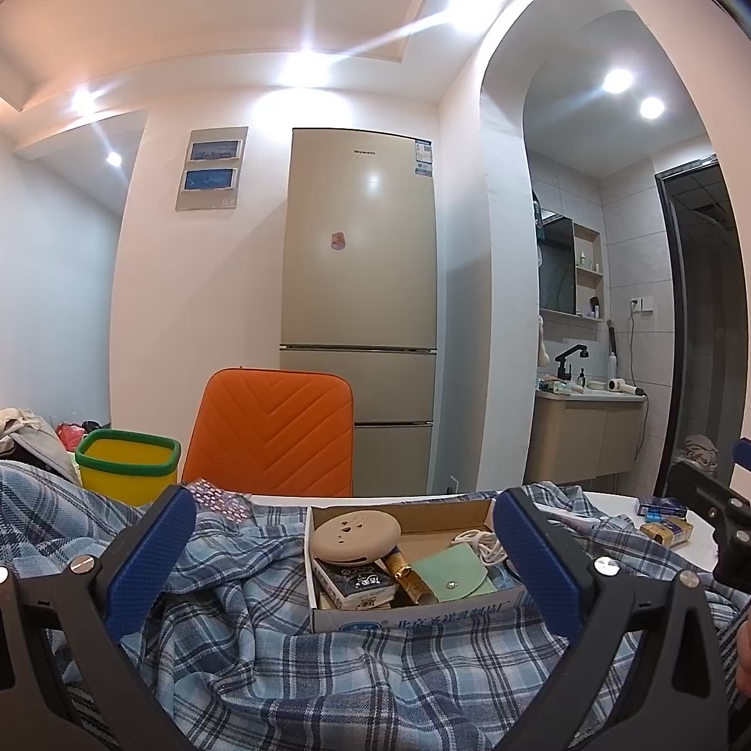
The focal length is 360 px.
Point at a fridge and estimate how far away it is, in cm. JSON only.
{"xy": [360, 222], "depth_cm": 108.8}
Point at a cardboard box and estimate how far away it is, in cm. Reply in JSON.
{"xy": [428, 525], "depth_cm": 41.0}
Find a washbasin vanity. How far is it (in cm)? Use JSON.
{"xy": [585, 437], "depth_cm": 133.0}
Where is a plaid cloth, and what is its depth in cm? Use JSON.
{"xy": [226, 650], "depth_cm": 19.7}
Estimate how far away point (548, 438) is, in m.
1.341
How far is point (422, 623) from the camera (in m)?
0.226
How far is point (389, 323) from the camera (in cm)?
113.2
